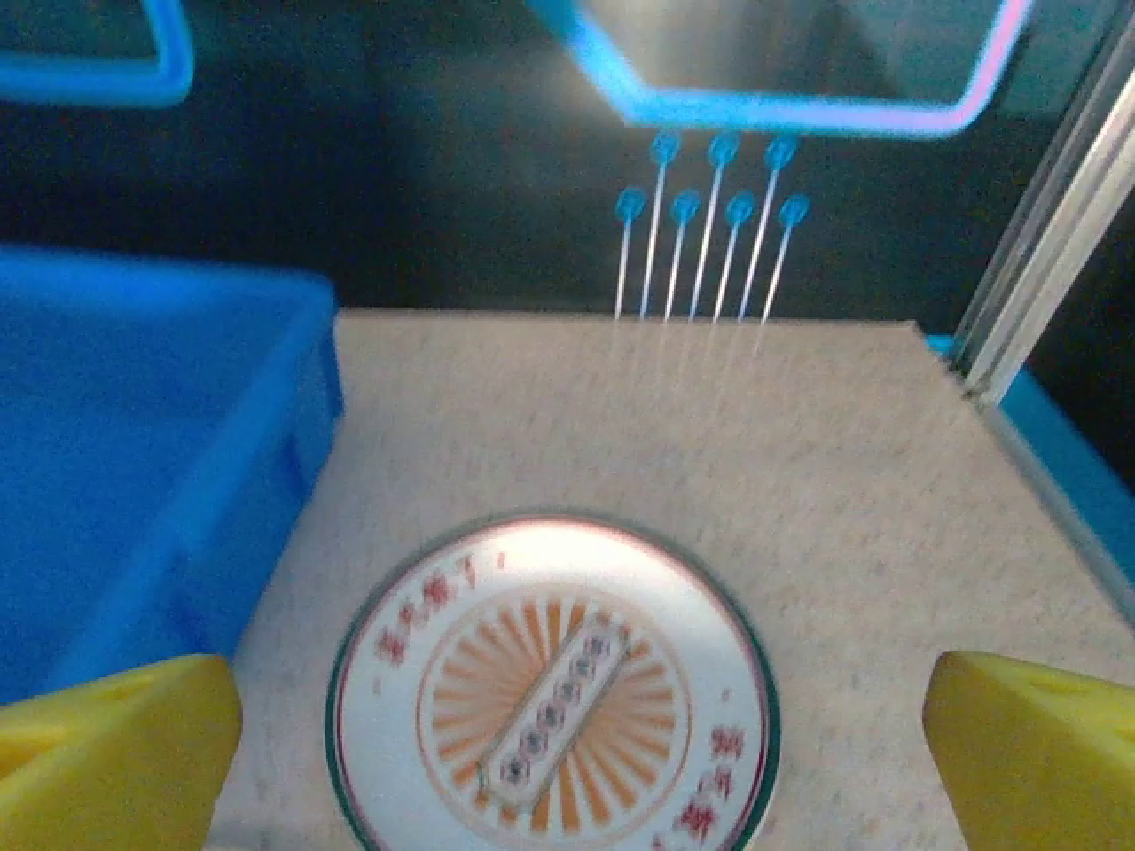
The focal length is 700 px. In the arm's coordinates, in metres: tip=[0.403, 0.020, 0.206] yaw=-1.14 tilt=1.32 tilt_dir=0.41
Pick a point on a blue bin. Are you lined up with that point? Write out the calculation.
Blue bin: at (171, 394)
Where the gripper would land if lowered straight down: below the picture
Offset right in the picture ≈ -0.219 m
Offset up in the picture ≈ 0.261 m
Picture right, in the arm's axes = (cos(yaw), sin(yaw)) = (cos(-1.14), sin(-1.14)) = (0.418, -0.909)
Picture up, in the arm's axes = (-sin(yaw), cos(yaw)) = (0.909, 0.418)
Move = offset right × picture right + offset up × picture up = -0.219 × (0.418, -0.909) + 0.261 × (0.909, 0.418) = (0.146, 0.308) m
Goal = tip + move = (0.403, 0.020) + (0.146, 0.308) = (0.549, 0.328) m
Length of the move = √(0.146² + 0.308²) = 0.341 m
Lined up (within 0.02 m)? 0.341 ≥ 0.02, so no
